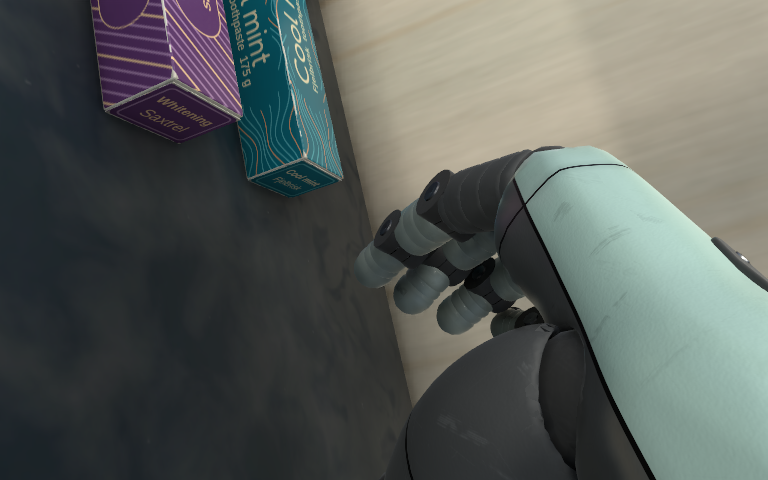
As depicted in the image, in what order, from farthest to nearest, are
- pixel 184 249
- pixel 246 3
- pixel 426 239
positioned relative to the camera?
pixel 246 3, pixel 184 249, pixel 426 239

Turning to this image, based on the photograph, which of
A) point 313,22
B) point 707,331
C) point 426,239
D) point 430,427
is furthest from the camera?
point 313,22

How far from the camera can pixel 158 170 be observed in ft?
0.90

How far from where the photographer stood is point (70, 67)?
0.24 m

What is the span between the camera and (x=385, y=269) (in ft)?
0.67

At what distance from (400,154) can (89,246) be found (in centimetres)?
31.7

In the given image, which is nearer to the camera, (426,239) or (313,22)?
(426,239)

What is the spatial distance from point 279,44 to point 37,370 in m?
0.22

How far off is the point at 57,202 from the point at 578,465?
0.20 m

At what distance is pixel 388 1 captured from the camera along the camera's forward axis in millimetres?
533

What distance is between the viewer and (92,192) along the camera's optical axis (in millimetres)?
235

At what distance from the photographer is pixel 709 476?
2.74 inches

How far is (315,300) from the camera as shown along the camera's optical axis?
37.6 cm

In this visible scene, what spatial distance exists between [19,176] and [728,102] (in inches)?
16.52

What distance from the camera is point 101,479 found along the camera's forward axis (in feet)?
0.66

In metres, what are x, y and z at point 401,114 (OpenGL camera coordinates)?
(0.014, 0.101, -0.515)

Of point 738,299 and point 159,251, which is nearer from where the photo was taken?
point 738,299

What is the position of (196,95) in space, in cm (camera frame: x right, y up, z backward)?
(-7.5, 5.8, -25.5)

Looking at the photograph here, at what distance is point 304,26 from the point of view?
387mm

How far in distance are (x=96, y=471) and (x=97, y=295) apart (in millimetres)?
58

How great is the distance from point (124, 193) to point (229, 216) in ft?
0.23

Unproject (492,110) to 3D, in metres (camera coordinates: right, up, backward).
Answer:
(0.083, 0.099, -0.488)

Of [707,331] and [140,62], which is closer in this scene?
[707,331]
